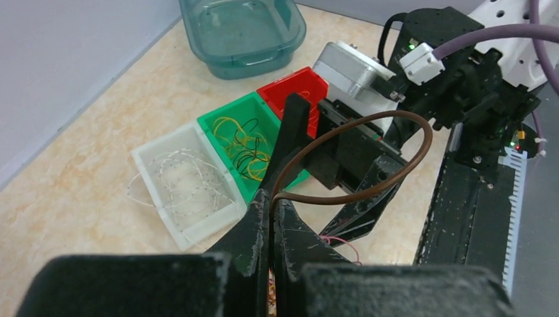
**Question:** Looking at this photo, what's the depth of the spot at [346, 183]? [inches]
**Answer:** 12.1 inches

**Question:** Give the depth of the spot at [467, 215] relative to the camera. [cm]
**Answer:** 54.0 centimetres

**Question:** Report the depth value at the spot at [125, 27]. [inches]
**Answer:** 29.2 inches

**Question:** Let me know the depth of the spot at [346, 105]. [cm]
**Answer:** 26.8 centimetres

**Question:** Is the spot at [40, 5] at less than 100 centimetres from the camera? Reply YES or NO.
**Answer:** YES

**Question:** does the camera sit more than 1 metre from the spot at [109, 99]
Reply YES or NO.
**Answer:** NO

